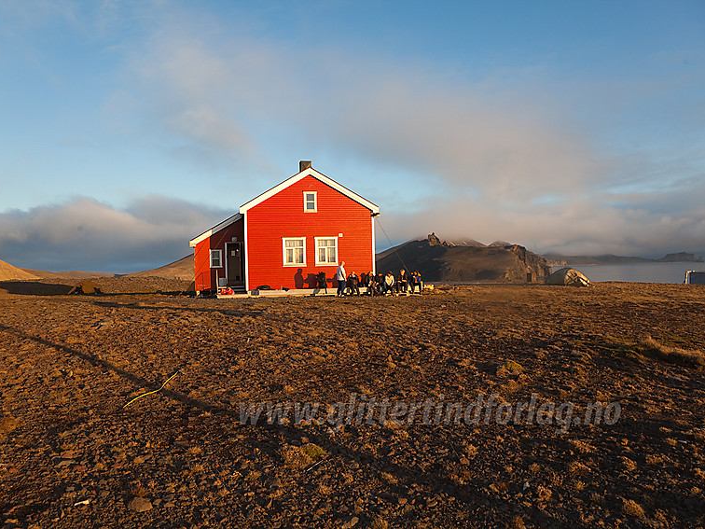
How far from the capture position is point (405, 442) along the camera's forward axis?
6127 mm

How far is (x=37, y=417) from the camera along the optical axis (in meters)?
6.88

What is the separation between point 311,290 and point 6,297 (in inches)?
692

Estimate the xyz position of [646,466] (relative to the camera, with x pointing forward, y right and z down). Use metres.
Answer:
(5.35, 3.56, 2.44)

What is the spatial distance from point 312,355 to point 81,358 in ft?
17.4

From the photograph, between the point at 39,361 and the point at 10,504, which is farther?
the point at 39,361

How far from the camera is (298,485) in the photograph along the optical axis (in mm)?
5015

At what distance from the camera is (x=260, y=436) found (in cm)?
637

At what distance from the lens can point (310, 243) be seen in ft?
86.1

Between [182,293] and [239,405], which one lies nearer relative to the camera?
[239,405]

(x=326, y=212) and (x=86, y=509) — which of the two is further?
(x=326, y=212)

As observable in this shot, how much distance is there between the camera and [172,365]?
9.81 metres

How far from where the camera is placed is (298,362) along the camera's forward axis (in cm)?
1012

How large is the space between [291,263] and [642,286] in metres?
27.6

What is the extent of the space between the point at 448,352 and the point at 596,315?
367 inches

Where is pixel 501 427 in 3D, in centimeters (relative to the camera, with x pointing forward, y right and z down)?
(663, 224, 246)

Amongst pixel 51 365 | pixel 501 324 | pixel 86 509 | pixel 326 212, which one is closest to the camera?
pixel 86 509

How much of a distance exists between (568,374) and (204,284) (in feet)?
77.2

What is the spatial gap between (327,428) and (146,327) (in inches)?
348

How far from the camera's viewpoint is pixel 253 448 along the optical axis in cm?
597

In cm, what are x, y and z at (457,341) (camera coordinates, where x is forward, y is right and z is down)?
(1216, 289, 212)

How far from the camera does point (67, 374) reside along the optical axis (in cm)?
894

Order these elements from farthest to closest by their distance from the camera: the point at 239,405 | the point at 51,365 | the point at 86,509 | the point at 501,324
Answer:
the point at 501,324, the point at 51,365, the point at 239,405, the point at 86,509
